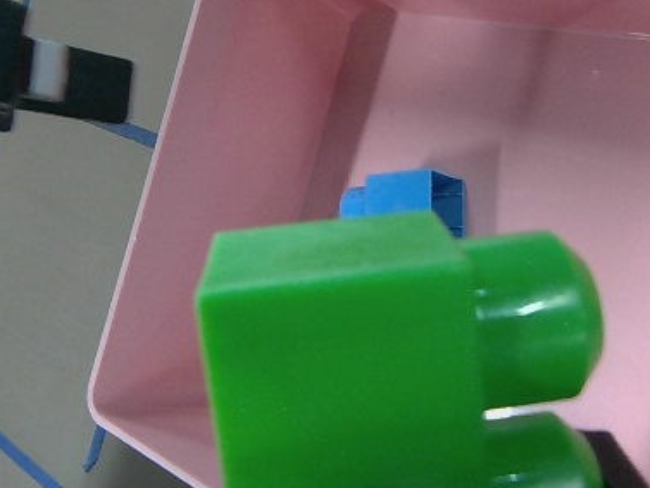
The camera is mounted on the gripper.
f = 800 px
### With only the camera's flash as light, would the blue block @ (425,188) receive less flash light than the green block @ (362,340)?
Yes.

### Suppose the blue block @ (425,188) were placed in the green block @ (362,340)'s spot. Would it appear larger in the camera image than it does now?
Yes.

